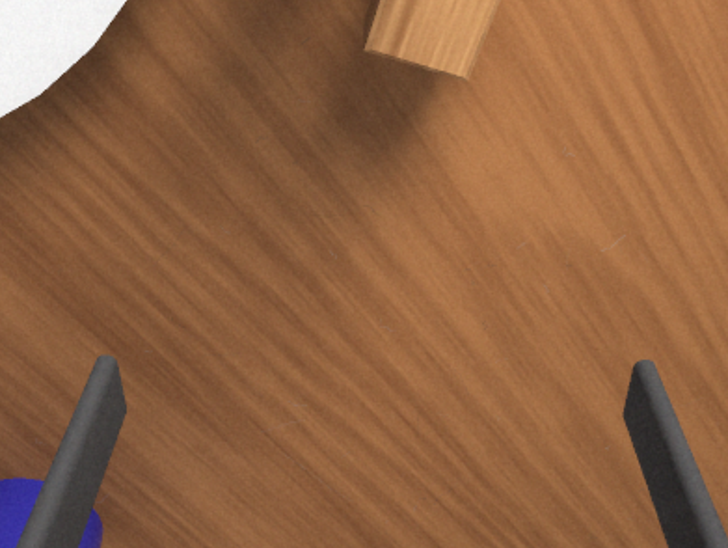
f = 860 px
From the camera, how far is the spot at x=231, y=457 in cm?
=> About 33.4 cm from the camera.
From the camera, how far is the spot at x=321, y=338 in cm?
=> About 29.7 cm from the camera.
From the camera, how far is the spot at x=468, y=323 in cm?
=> About 29.3 cm from the camera.
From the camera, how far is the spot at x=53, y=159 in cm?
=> About 25.6 cm from the camera.
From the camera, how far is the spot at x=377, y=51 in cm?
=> About 20.7 cm from the camera.
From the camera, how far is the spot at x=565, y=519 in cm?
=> About 35.4 cm from the camera.
